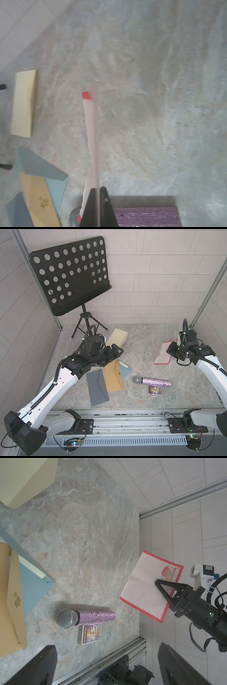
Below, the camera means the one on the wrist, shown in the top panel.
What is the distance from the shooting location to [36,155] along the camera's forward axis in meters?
0.385

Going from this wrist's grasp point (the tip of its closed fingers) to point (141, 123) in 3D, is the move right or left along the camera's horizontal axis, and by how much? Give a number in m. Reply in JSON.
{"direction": "right", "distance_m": 0.073}

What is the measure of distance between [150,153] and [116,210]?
0.463 feet

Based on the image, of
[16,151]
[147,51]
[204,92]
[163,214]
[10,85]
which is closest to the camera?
[163,214]

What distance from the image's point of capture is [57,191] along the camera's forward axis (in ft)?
1.133

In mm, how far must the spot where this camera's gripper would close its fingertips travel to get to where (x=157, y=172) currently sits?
216

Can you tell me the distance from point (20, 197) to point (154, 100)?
1.693 feet

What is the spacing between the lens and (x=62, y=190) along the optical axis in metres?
0.341

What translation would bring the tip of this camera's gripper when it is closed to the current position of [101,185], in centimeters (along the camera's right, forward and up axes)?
(-1.8, 21.6, -11.1)

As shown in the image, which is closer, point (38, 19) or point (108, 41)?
point (108, 41)

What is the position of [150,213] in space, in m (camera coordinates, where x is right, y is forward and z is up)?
(0.068, 0.243, -0.178)

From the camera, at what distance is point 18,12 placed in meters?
0.348

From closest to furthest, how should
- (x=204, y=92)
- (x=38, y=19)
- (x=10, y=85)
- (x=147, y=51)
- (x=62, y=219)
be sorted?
1. (x=204, y=92)
2. (x=147, y=51)
3. (x=62, y=219)
4. (x=38, y=19)
5. (x=10, y=85)

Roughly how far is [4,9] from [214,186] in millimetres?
620

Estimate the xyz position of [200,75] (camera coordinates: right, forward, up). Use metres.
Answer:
(0.163, 0.271, 0.067)

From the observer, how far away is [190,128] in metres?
0.265

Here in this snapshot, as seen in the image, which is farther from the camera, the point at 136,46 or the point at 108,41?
the point at 108,41

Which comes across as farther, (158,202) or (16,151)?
(16,151)

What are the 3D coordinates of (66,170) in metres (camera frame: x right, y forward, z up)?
(-0.136, 0.344, -0.153)

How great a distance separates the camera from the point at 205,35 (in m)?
0.276

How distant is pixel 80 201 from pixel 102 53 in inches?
14.70

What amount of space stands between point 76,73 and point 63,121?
0.442 feet

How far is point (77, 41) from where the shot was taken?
0.376m

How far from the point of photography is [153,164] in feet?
0.912

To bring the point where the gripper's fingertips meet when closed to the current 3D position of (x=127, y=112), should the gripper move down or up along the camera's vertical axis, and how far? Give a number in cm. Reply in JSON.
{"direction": "up", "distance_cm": 5.8}

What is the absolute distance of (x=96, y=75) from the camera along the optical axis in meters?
0.344

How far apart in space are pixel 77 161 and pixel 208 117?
0.999 ft
